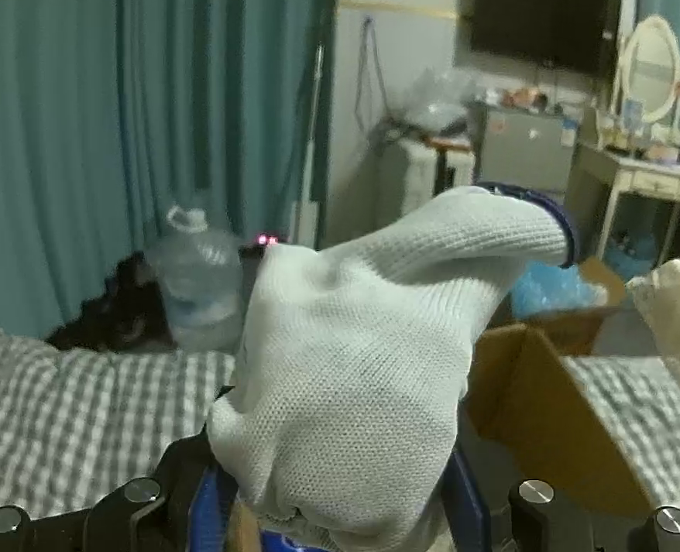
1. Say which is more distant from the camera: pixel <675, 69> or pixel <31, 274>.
Pixel <675, 69>
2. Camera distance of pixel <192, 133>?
198 centimeters
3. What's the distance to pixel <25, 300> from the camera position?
121 centimeters
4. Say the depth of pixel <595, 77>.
183 centimeters
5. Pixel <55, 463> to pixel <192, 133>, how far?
188 centimeters
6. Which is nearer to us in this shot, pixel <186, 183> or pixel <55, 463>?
Pixel <55, 463>
